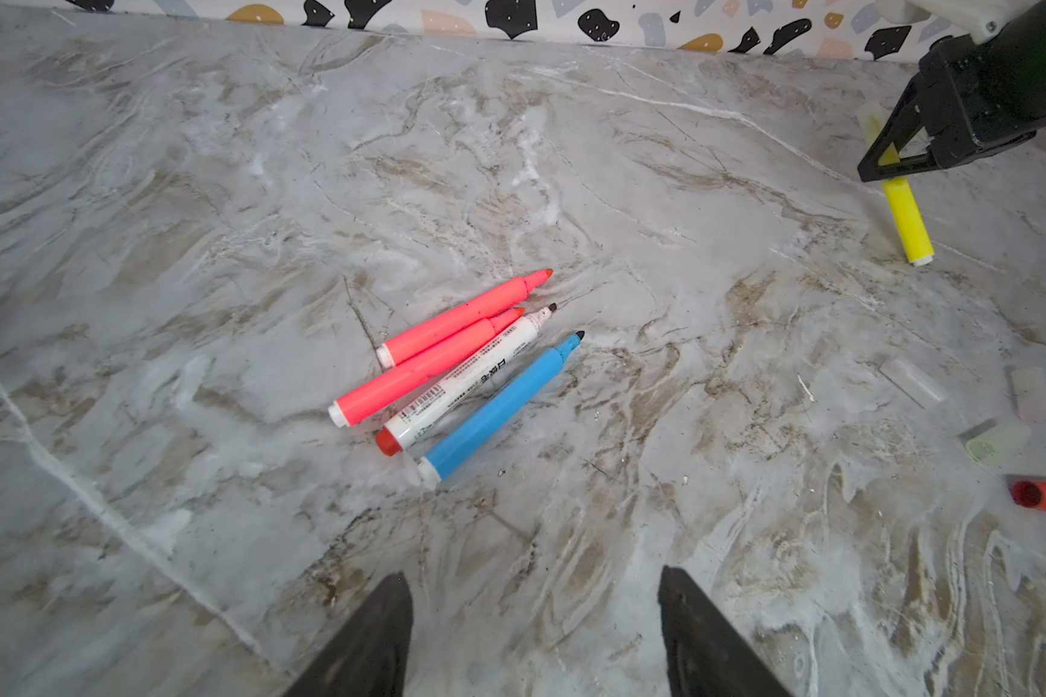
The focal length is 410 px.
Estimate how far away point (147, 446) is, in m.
0.200
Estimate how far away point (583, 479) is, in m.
0.220
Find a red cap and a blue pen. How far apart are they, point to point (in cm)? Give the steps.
Red cap: pixel (386, 441), depth ≈ 20.2 cm
Blue pen: pixel (463, 441), depth ≈ 20.8 cm
Difference in the image plane ≈ 3.7 cm
Depth difference = 20.8 - 20.2 = 0.6 cm
Straight-line distance = √(difference in the image plane² + depth difference²) = √(3.7² + 0.6²) = 3.7 cm
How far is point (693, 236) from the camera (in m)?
0.320
